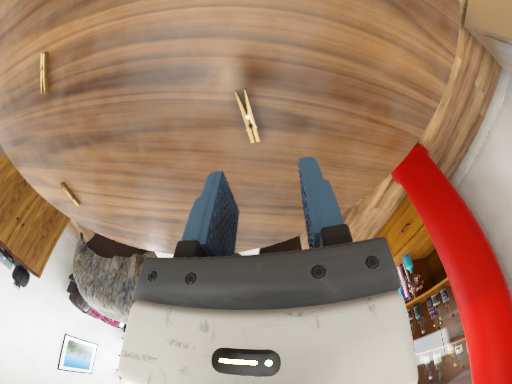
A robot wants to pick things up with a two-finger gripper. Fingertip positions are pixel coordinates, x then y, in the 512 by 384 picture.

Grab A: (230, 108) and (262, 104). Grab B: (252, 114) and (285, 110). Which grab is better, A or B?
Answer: A

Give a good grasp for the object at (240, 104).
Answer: [[235, 118], [262, 111]]

